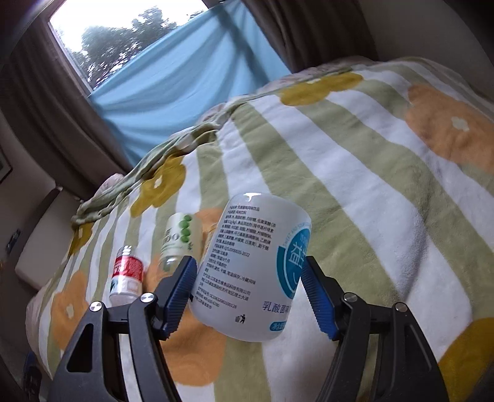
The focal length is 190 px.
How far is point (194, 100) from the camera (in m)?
0.91
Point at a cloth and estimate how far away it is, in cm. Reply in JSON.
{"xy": [385, 151], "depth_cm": 22.2}
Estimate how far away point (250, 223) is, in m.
0.09
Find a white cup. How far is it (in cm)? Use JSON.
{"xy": [246, 284], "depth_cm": 8.1}
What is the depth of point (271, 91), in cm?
59.1
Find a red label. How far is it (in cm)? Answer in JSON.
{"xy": [127, 265], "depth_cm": 29.0}
